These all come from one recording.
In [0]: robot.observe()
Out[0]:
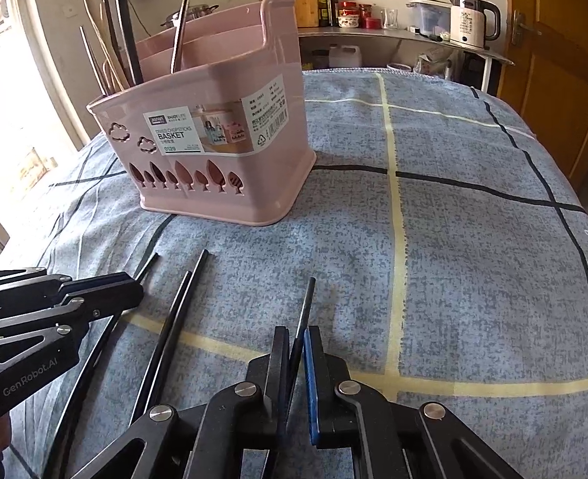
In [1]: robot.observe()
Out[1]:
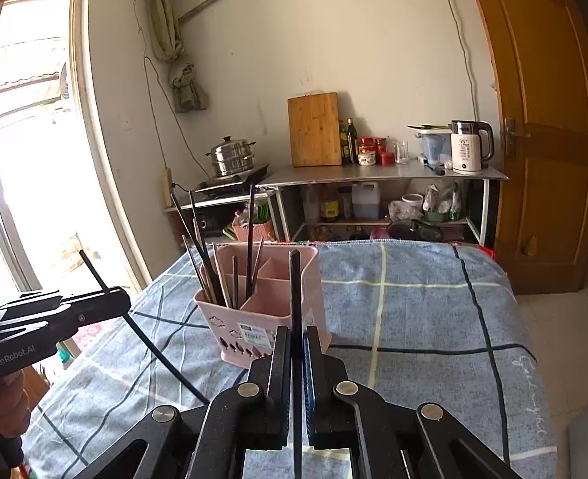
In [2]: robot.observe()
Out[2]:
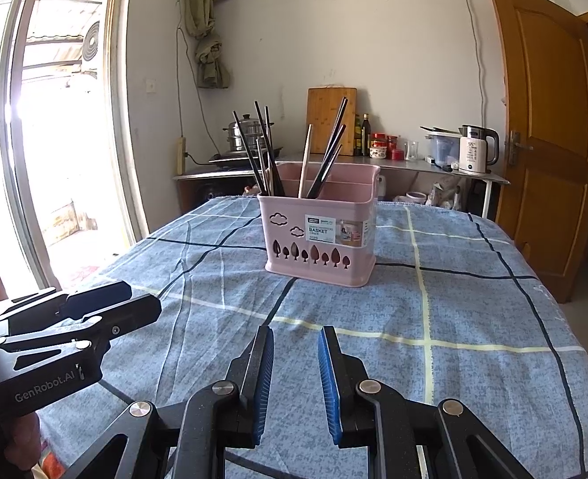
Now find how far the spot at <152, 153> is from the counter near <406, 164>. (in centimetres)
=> 137.6 centimetres
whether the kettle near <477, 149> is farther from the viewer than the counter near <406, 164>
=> No
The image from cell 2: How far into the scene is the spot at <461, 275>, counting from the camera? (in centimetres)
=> 33.9 centimetres
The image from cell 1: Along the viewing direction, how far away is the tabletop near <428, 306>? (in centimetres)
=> 37.7 centimetres
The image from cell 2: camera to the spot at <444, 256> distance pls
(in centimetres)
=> 39.0 centimetres
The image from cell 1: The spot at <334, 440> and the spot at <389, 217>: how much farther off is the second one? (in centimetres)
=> 143.9 centimetres
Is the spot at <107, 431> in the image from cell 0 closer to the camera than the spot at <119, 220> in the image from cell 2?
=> Yes
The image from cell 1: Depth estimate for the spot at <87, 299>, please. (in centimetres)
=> 14.0 centimetres
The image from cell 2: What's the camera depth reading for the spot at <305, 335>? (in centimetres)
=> 26.2 centimetres
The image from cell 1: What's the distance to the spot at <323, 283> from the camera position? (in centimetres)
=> 49.9 centimetres
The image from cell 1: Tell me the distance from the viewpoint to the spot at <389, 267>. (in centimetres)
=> 50.2 centimetres
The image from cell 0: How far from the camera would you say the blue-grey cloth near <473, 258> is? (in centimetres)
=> 14.0 centimetres
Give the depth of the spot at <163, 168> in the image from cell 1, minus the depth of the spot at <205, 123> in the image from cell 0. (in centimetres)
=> 137.1 centimetres
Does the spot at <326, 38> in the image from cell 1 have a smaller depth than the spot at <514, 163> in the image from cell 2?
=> No
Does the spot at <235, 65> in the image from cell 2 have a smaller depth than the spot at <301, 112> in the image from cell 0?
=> No
